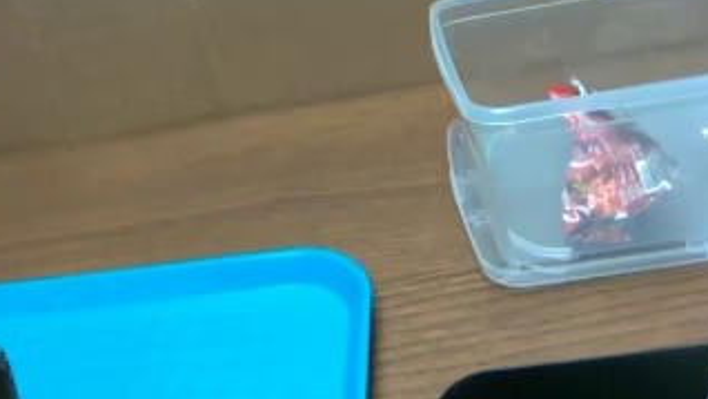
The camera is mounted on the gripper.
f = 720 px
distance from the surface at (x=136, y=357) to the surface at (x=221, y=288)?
About 6.1 cm
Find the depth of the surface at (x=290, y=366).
About 37.0 cm
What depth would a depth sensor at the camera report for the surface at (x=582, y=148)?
About 34.1 cm
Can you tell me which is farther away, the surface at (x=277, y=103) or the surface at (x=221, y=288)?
The surface at (x=277, y=103)
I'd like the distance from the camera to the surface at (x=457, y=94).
About 35.4 cm
